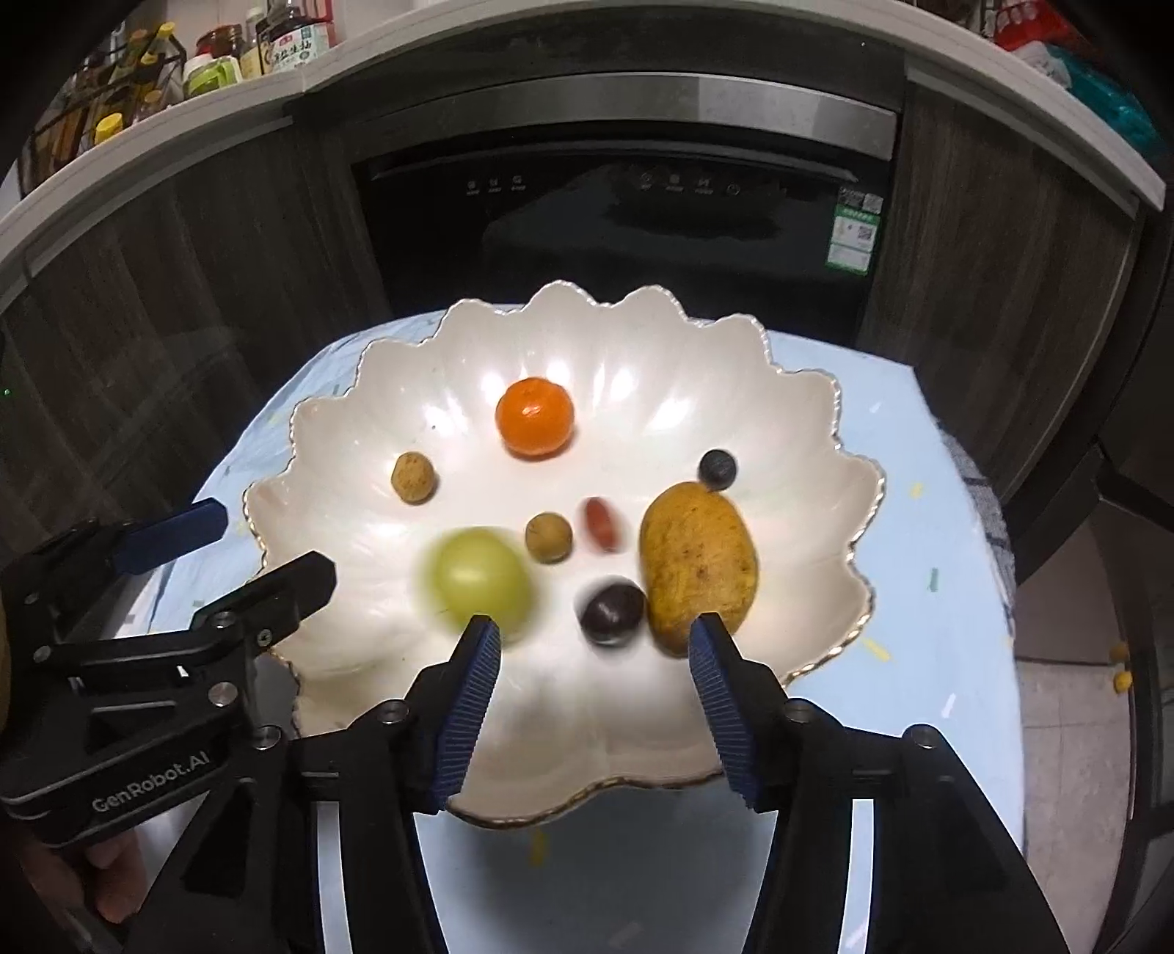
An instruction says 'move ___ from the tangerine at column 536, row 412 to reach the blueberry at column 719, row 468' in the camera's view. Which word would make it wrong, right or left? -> left
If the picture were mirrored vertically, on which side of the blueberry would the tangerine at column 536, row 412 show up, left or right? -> left
